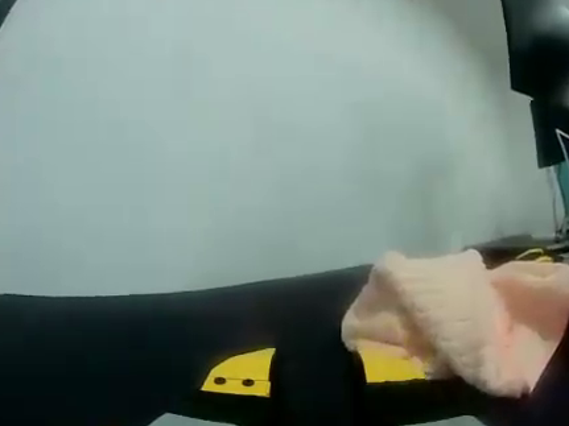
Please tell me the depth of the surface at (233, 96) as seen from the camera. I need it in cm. 65.4 cm
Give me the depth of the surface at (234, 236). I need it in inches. 25.1 in
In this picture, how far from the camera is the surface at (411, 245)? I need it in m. 0.912 m
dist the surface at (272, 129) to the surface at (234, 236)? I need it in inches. 11.3 in
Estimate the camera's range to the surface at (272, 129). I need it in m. 0.701 m
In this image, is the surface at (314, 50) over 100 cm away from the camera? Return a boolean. false
